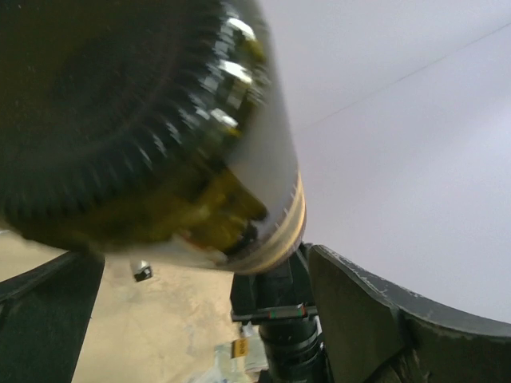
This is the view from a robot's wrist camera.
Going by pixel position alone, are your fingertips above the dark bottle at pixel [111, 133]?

No.

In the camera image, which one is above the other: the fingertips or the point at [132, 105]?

The point at [132, 105] appears above the fingertips in the camera image.

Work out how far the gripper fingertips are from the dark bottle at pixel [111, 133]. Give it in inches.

About 4.0in from the dark bottle at pixel [111, 133].

